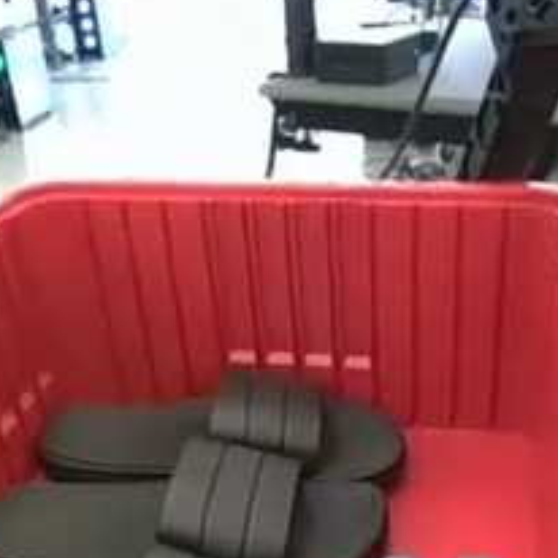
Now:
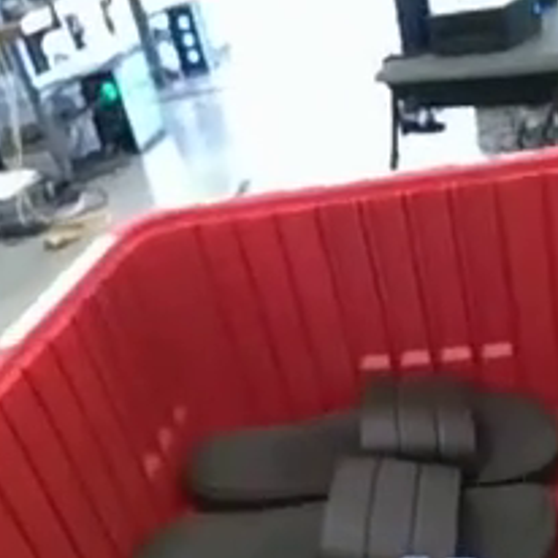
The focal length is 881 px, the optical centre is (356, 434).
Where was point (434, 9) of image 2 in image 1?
[320, 37]
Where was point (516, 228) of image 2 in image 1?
[386, 251]
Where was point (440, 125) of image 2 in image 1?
[315, 146]
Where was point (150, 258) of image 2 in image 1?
[35, 223]
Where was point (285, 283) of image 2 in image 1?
[156, 271]
